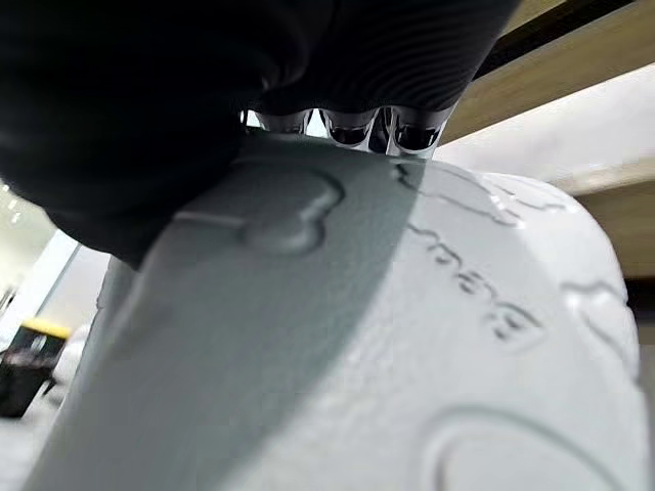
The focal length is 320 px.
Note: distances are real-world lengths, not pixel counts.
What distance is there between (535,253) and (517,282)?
0.015 meters

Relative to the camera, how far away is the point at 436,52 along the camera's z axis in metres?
0.064

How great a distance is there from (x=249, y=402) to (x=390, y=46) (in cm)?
6.8

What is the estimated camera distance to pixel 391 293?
0.208 feet

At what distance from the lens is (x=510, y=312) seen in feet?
0.224

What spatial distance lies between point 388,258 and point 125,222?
5.3cm

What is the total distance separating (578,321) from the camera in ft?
0.243

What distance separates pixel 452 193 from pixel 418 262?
2.8 centimetres

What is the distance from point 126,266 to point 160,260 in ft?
0.043

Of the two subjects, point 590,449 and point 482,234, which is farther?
point 482,234

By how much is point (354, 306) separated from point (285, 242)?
0.73 inches

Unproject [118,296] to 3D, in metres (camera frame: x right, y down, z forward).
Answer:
(-0.039, 0.007, 0.066)

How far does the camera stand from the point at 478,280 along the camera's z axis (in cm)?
7.1

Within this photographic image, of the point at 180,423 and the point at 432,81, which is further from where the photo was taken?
the point at 432,81

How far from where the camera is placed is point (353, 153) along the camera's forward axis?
0.085 meters

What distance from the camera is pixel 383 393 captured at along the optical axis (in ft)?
0.174

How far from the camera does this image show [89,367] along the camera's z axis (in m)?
0.061

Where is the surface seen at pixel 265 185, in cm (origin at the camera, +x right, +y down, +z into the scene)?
(-1.0, -1.7, 7.2)

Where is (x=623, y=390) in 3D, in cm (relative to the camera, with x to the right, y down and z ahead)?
(6.6, 2.7, 6.7)

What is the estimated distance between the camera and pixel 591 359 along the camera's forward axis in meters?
0.068
